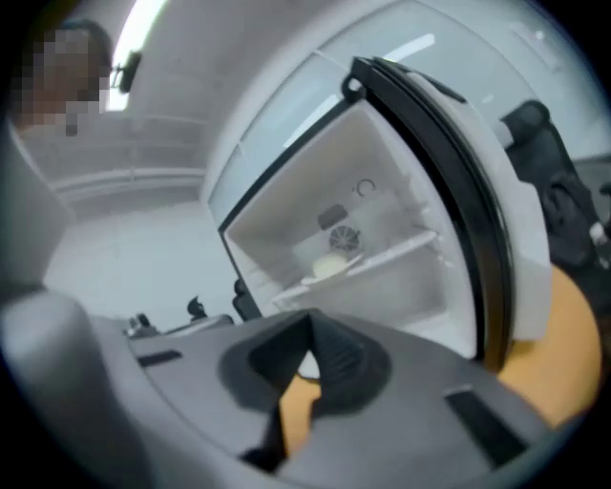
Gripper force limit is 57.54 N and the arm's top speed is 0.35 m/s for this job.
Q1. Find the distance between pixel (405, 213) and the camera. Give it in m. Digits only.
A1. 0.297

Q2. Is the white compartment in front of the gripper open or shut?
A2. Open

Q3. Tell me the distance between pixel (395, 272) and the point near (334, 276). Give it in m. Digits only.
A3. 0.202

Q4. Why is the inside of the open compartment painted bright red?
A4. The inside of the compartment is actually white, not red.

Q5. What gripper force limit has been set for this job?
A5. The gripper force limit is set to 57.54 N.

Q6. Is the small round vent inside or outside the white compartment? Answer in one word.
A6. Inside

